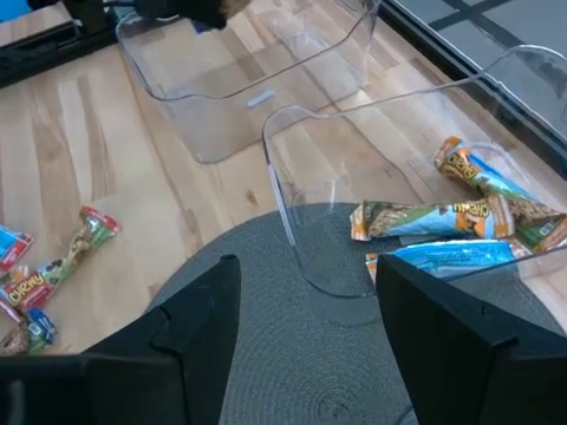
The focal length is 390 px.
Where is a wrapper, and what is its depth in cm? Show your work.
Location: (480, 218)
Edges: (351, 219), (512, 216)
Apparent span = sqrt((512 - 351)**2 + (219 - 216)**2) = 161 px
Actual span ~ 13.4 cm
Depth = focal length * actual span / apparent span = 390 * 13.4 / 161 = 32.5 cm
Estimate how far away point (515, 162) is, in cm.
38.4
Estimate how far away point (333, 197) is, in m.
0.39
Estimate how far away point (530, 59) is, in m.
0.34
